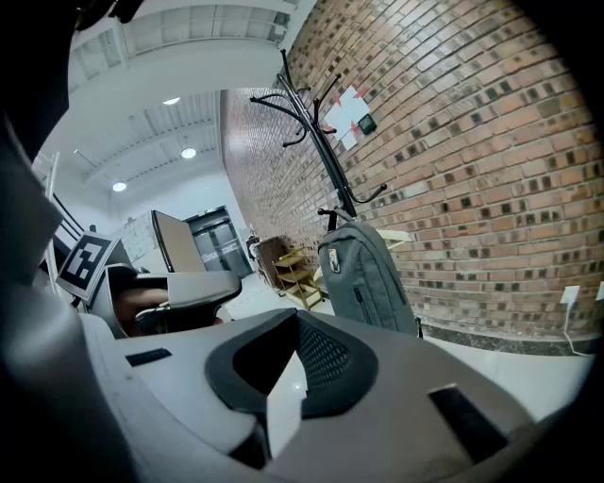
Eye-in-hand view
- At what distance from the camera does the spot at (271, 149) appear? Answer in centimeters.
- ~157 cm
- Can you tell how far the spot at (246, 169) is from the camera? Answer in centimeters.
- ~264 cm
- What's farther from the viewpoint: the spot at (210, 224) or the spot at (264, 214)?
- the spot at (210, 224)
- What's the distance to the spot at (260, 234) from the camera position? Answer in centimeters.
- ~376 cm
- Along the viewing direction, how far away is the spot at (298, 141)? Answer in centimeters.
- ~49 cm
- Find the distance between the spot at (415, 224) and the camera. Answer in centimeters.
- ~63 cm
